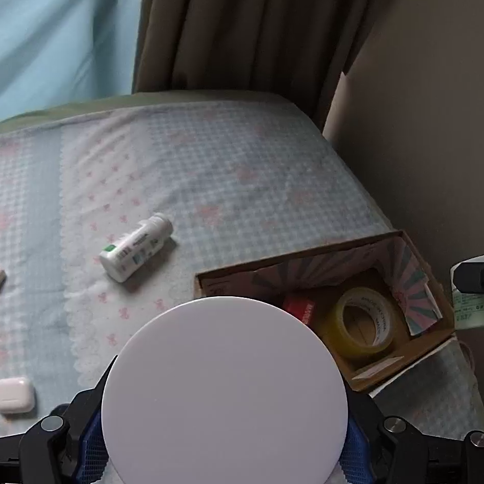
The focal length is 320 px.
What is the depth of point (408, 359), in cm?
31.6
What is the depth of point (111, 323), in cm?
38.7
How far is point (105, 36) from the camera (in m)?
0.658
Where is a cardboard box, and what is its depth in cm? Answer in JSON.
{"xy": [388, 264], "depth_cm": 45.1}
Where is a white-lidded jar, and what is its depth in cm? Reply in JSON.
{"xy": [123, 257], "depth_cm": 38.9}
